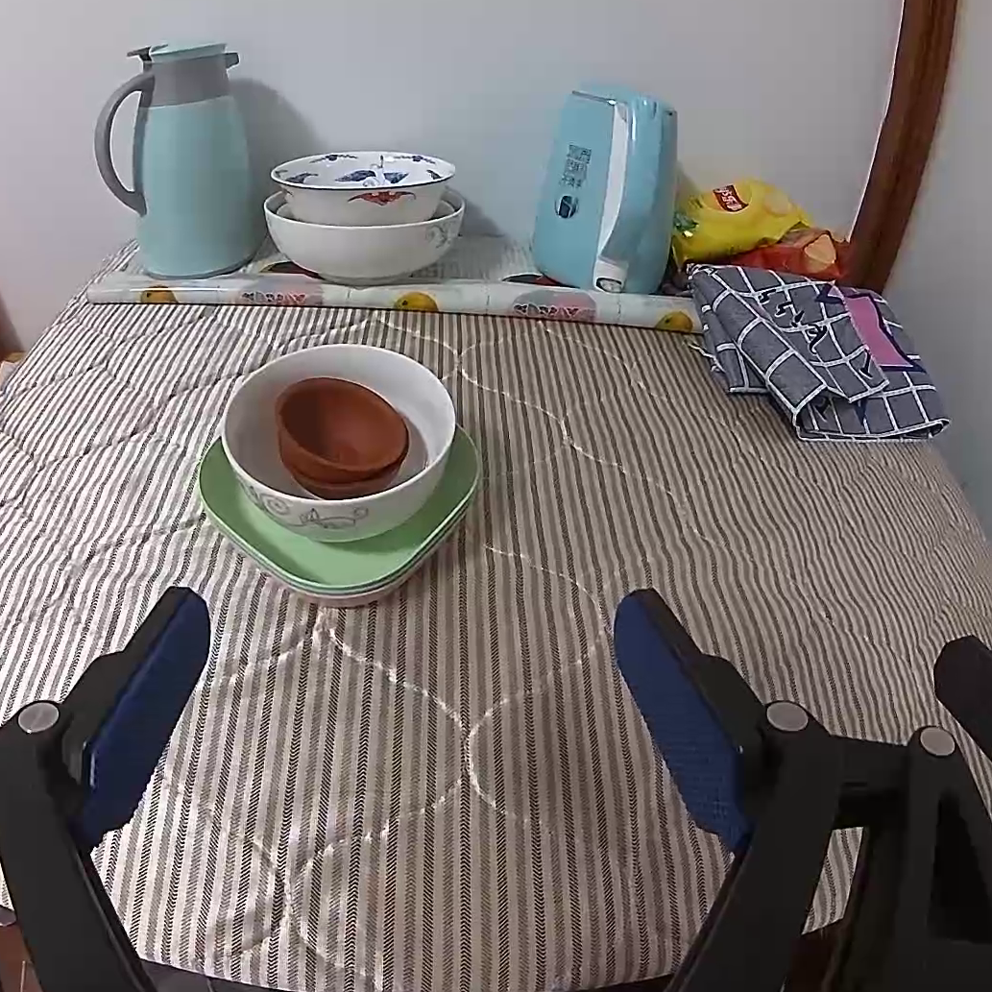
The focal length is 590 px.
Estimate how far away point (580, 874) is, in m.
0.20
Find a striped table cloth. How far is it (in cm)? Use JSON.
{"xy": [419, 795], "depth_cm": 23.0}
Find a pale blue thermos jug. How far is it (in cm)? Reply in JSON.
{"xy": [194, 202], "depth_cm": 51.1}
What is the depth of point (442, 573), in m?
0.32
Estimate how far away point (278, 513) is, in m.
0.28
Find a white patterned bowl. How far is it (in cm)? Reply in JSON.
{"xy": [408, 383], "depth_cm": 33.4}
